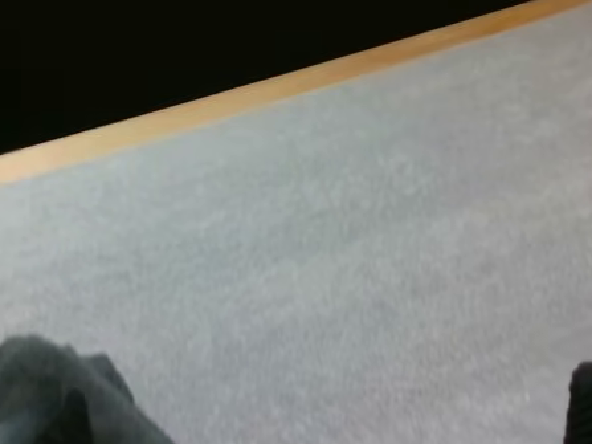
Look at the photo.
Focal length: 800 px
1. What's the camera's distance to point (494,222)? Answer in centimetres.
63.0
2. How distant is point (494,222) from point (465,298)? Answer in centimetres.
9.1
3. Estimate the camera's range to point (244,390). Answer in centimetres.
52.3
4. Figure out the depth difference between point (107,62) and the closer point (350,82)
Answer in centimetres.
44.1
